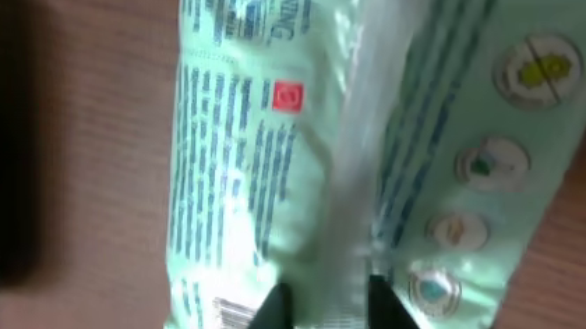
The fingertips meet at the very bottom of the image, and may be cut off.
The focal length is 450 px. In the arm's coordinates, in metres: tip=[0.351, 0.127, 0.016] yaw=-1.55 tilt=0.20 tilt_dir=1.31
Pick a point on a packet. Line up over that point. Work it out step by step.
Packet: at (254, 112)
Where the gripper would land: (318, 317)
Offset right in the image ≈ -0.012 m
Offset up in the image ≈ 0.043 m
Image right, in the arm's axes = (cos(yaw), sin(yaw)) = (cos(-1.55), sin(-1.55)) = (0.021, -1.000)
Image up, in the arm's axes = (-sin(yaw), cos(yaw)) = (1.000, 0.021)
Move = offset right × image right + offset up × image up = -0.012 × (0.021, -1.000) + 0.043 × (1.000, 0.021) = (0.043, 0.013) m
Goal = tip + move = (0.351, 0.127) + (0.043, 0.013) = (0.394, 0.140) m
Distance to move = √(0.043² + 0.013²) = 0.045 m
Lined up before the move (within 0.02 m)? 0.045 ≥ 0.02, so no
